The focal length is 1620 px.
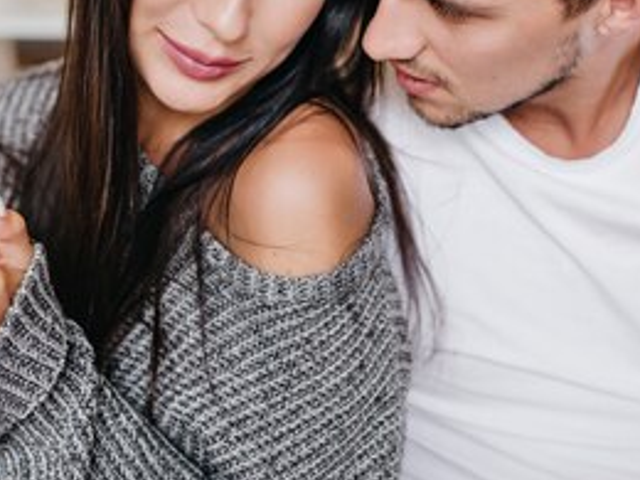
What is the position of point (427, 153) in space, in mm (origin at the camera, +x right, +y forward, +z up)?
(85, 1280, 68)

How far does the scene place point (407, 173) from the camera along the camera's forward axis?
1.28m

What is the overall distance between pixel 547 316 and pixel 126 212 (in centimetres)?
35

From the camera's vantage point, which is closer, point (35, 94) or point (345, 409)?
point (345, 409)

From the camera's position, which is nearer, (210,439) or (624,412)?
(210,439)

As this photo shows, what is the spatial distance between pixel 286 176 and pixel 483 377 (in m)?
0.28

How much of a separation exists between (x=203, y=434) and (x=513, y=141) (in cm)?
35

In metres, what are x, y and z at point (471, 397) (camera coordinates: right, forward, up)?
(0.12, 1.33, -0.13)

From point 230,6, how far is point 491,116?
0.79ft

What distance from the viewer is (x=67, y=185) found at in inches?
49.1

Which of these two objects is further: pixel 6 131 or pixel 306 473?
pixel 6 131

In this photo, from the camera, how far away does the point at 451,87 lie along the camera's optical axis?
1.21m

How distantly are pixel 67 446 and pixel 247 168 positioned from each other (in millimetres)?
243

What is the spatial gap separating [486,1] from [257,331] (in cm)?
30

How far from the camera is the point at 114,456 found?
3.54ft

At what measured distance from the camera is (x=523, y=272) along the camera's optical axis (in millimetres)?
1292

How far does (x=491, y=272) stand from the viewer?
1.29m

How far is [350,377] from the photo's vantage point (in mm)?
1136

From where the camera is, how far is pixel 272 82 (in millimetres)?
1263

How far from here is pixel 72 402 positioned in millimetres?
1061

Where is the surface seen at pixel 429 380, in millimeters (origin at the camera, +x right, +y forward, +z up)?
(90, 1335, -115)
